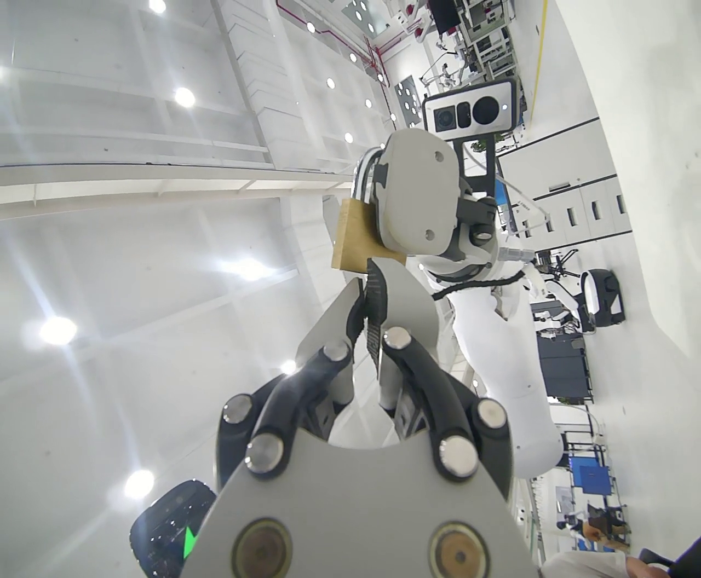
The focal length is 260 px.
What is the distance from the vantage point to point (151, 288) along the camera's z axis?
9.182 feet

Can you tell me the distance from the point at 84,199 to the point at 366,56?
6.282 meters

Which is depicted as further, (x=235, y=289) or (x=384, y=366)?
(x=235, y=289)

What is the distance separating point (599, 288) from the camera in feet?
7.342

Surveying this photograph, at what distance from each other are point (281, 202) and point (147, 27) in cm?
272.5

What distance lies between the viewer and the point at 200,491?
0.543 m

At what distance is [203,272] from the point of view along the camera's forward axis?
3211 mm

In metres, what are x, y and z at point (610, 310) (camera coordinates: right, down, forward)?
(2.222, 0.306, 2.239)

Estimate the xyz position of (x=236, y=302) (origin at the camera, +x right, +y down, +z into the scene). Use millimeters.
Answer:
(-1598, 358, 3399)

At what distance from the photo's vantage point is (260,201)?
379.9 centimetres

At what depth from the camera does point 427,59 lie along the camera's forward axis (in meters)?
5.440

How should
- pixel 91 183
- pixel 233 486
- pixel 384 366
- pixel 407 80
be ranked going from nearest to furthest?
pixel 233 486 → pixel 384 366 → pixel 91 183 → pixel 407 80

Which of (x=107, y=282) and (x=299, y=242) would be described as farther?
(x=299, y=242)

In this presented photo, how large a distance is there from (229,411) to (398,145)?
0.388 feet

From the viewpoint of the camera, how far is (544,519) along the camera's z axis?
371.2cm

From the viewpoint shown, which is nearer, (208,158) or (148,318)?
(148,318)

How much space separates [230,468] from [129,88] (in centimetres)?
435.0

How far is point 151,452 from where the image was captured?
258.3 cm

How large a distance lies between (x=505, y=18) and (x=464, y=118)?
17.358 ft

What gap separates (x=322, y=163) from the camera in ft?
14.842

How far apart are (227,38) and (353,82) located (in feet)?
8.823

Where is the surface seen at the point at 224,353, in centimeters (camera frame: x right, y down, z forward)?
(-172.4, 99.9, 328.4)

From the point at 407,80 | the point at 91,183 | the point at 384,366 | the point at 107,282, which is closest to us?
the point at 384,366
